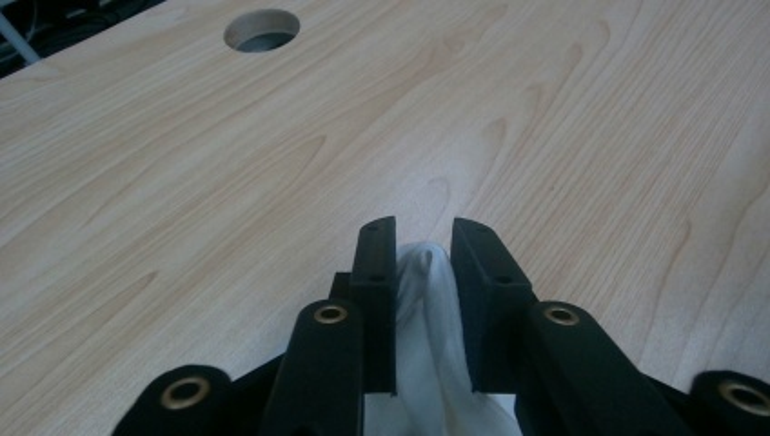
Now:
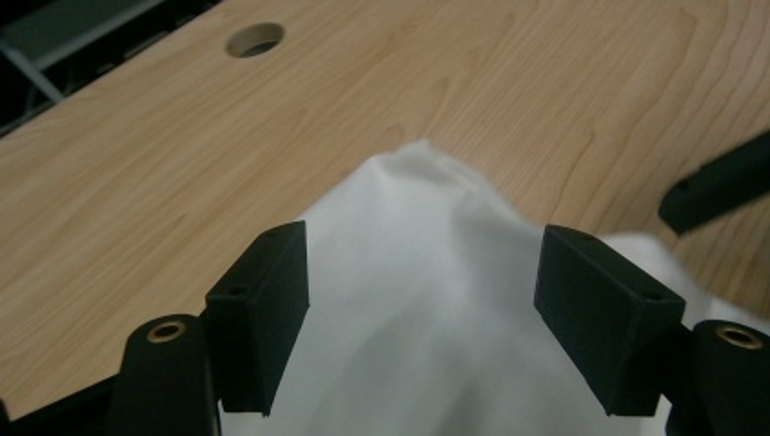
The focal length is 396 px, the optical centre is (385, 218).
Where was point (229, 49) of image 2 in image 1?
[228, 38]
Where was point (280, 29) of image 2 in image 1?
[295, 21]
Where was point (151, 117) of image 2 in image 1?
[123, 118]
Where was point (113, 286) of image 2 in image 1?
[48, 372]
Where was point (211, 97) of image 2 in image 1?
[203, 101]
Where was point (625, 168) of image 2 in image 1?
[734, 281]
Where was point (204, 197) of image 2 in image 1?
[186, 247]
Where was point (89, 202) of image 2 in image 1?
[27, 233]
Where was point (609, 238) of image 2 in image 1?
hidden
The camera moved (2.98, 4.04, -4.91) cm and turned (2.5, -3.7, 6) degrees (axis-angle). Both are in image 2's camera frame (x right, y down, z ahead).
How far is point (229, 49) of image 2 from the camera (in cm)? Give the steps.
In image 1: (228, 38)
Lens distortion: small
With the camera's turn undone = (228, 38) rotated by (-2.5, 3.7, -6) degrees = (243, 78)
Parallax in y = 78 - 49 = 29 px
Pixels from centre = 78 - 218 = -140 px
Depth = (focal length * move down - pixels from centre * move ahead) / parallax = (396 * 4.04 - (-140) * (-4.91)) / 29 = (1599.84 - 687.4) / 29 = 912.44 / 29 = 31.5 cm
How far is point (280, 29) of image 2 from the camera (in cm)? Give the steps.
In image 1: (295, 21)
Lens distortion: small
With the camera's turn undone = (295, 21) rotated by (-2.5, 3.7, -6) degrees = (305, 53)
Parallax in x = 305 - 280 = 25 px
Pixels from centre = 305 - 385 = -80 px
Depth = (focal length * move right - pixels from centre * move ahead) / parallax = (396 * 2.98 - (-80) * (-4.91)) / 25 = (1180.08 - 392.8) / 25 = 787.28 / 25 = 31.5 cm
